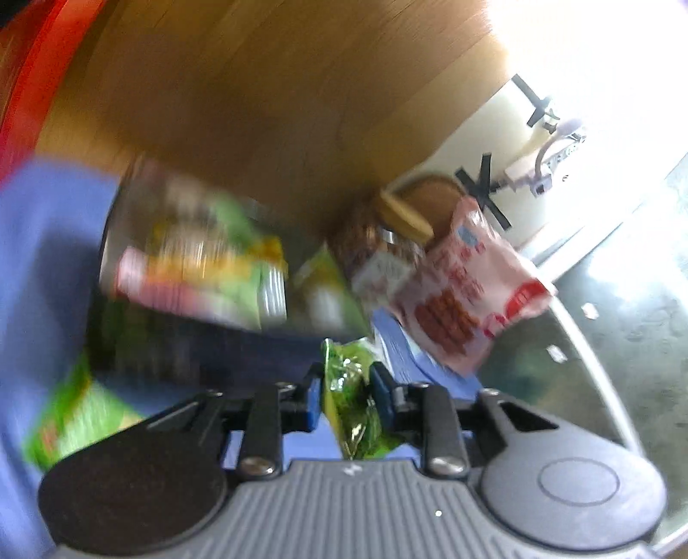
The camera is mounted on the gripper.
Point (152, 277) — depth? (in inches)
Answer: 5.2 inches
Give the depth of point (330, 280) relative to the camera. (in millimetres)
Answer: 301 millimetres
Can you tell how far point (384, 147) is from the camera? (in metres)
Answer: 0.358 metres
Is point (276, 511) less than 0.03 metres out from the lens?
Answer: no
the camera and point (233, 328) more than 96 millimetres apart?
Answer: yes
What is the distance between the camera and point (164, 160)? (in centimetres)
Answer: 28.2 centimetres
